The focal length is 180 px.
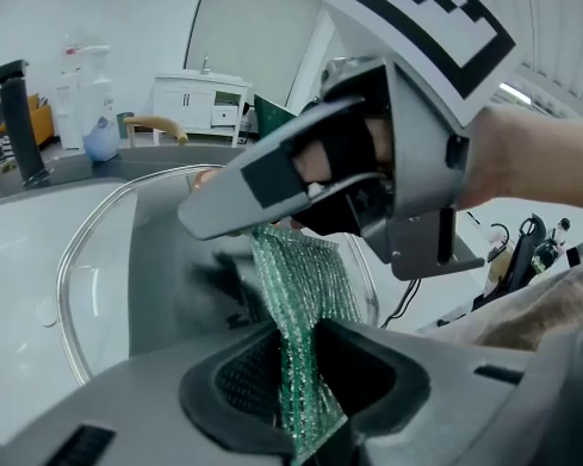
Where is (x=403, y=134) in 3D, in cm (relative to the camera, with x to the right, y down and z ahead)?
(4.5, -4.0, 5.9)

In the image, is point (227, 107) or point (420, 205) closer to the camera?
point (420, 205)

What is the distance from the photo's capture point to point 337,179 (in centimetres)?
9.6

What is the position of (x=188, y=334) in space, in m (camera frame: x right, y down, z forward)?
(-0.076, 0.075, 0.114)

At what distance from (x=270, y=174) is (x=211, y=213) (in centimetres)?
4.4

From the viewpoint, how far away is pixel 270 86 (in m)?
2.271

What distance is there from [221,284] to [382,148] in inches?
6.14

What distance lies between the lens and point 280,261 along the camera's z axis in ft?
0.289

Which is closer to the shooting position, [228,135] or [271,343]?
[271,343]

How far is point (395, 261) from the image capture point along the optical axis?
106mm

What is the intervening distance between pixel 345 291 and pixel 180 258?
145mm

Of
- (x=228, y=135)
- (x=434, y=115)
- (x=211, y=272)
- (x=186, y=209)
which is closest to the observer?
(x=434, y=115)

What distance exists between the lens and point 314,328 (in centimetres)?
7.7

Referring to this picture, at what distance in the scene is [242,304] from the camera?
0.471 feet

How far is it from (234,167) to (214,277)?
104mm

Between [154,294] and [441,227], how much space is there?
0.723 ft

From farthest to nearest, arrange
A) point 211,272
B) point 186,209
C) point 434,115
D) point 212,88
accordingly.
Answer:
point 212,88 → point 211,272 → point 186,209 → point 434,115

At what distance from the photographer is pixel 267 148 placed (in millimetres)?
83

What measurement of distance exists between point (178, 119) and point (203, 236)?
2318 millimetres

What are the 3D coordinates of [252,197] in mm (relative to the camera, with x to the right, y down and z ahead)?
(-21, -19, 95)

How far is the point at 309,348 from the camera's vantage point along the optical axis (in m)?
0.071

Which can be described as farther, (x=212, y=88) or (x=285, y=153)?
(x=212, y=88)

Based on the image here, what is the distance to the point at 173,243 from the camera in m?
0.160
